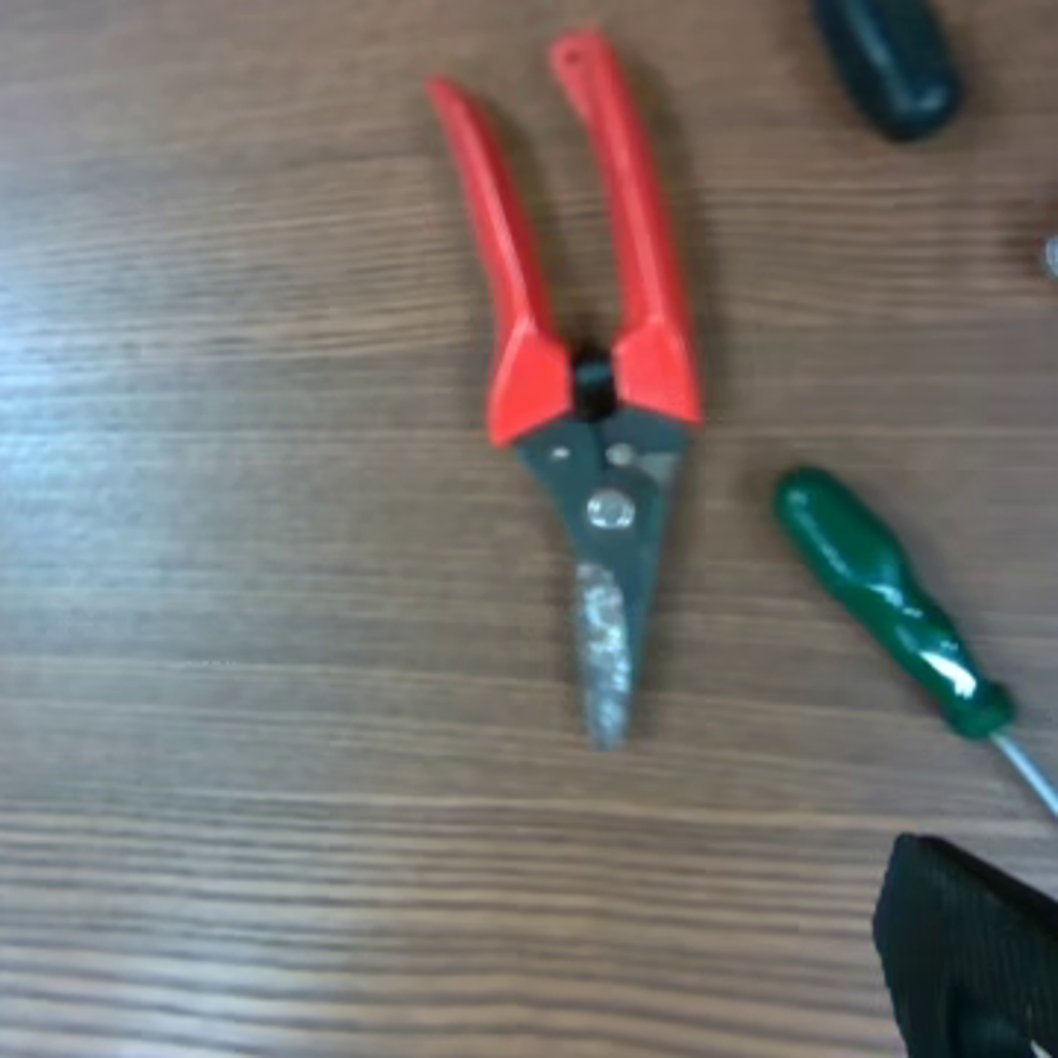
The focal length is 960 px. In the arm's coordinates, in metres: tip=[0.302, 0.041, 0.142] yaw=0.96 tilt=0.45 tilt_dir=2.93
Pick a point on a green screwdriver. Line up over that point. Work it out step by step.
Green screwdriver: pixel (850, 548)
Spot straight below the gripper: (527, 655)
Offset right in the picture ≈ 0.075 m
Offset up in the picture ≈ 0.029 m
Picture right, in the arm's axes = (cos(yaw), sin(yaw)) = (cos(0.96), sin(0.96)) = (0.574, 0.819)
Picture up, in the arm's axes = (-sin(yaw), cos(yaw)) = (-0.819, 0.574)
Move = offset right · picture right + offset up · picture up = 0.075 · (0.574, 0.819) + 0.029 · (-0.819, 0.574) = (0.019, 0.078) m
New position = tip + move = (0.302, 0.041) + (0.019, 0.078) = (0.321, 0.119) m
Length of the move = √(0.019² + 0.078²) = 0.080 m
Lined up before moving (within 0.02 m)? 0.080 ≥ 0.02, so no
